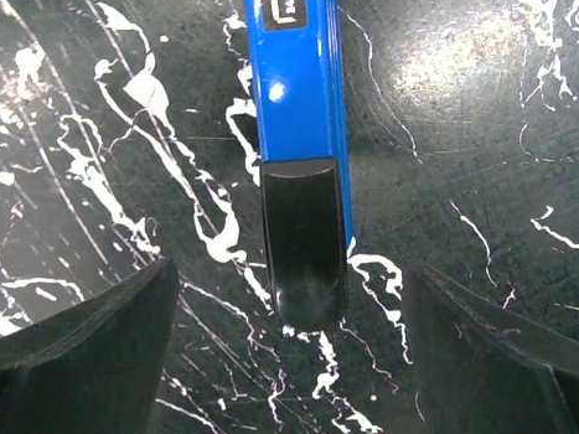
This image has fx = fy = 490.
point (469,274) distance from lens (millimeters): 232
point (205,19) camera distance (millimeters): 181
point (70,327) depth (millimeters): 93
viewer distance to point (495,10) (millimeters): 175
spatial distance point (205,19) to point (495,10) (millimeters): 108
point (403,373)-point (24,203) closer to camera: point (24,203)
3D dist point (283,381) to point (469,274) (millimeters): 117
